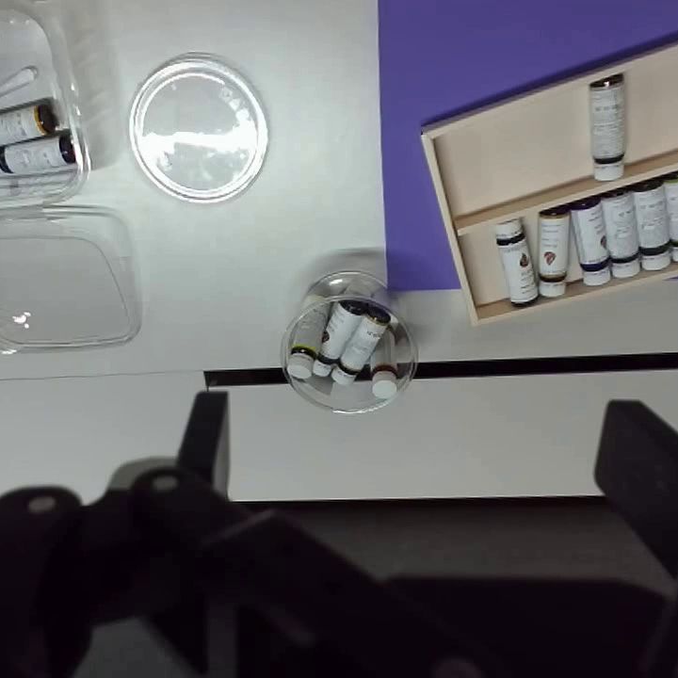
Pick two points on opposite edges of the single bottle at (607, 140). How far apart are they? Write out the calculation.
Actual span ≈ 7.8 cm
Edge pixels: (607, 77), (607, 180)
Apparent span = 180 − 77 = 103 px
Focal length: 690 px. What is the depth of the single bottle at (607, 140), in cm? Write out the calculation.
Distance from the camera = focal length × actual span / apparent span = 690 × 7.8 / 103 = 52.3 cm
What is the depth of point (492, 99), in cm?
55.2
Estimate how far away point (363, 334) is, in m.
0.61
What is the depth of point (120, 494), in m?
0.12
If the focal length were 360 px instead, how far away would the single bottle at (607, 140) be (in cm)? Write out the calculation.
Distance from the camera = focal length × actual span / apparent span = 360 × 7.8 / 103 = 27.3 cm
